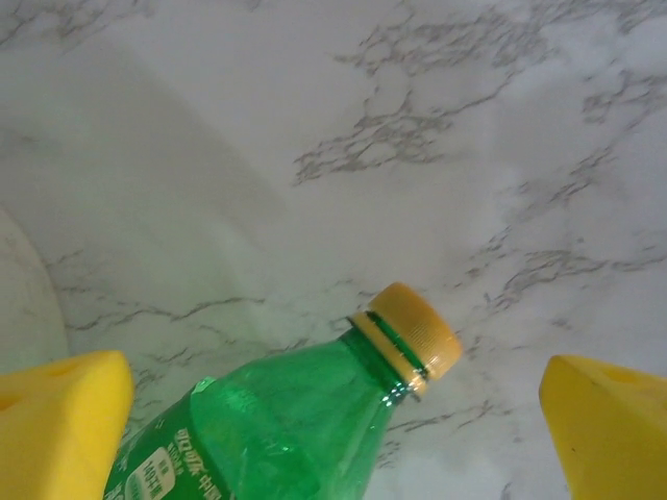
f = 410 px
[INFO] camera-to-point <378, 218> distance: 15.9 cm
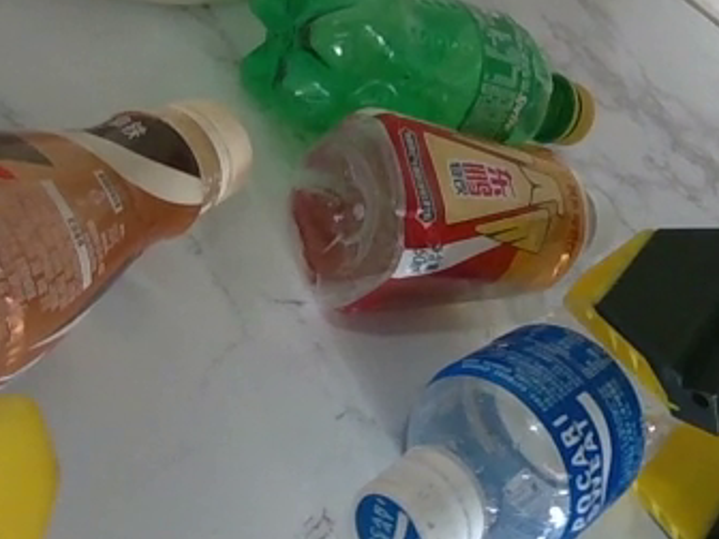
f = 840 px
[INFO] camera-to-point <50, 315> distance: 18.7 cm
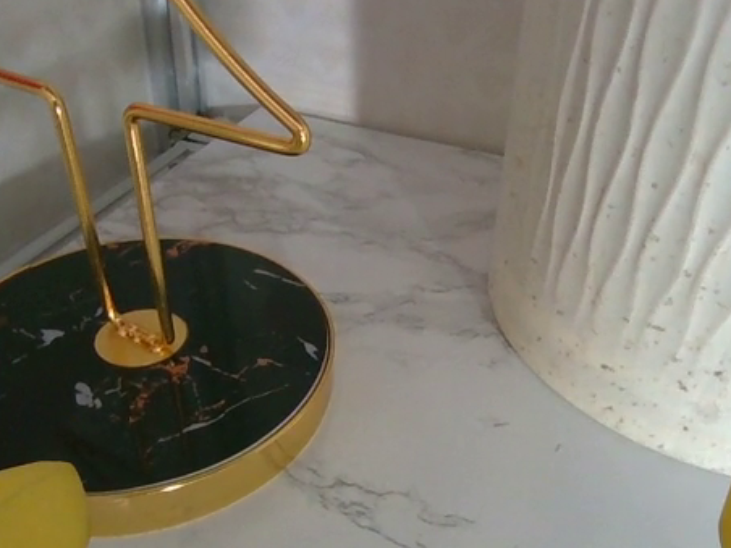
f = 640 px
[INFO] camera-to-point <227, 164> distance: 44.3 cm
